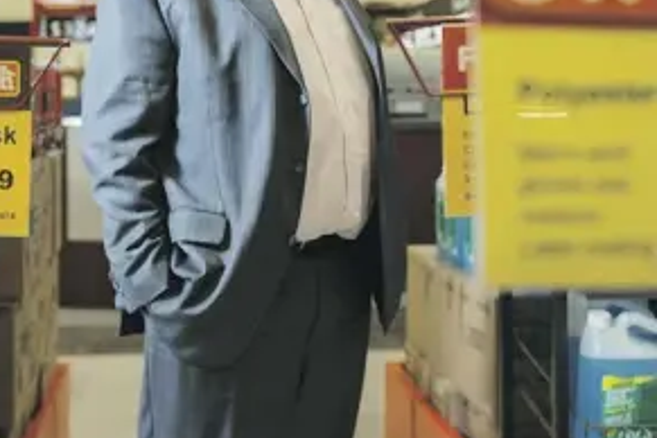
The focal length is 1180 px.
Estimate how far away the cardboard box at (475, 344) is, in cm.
318.0
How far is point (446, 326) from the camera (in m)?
3.547
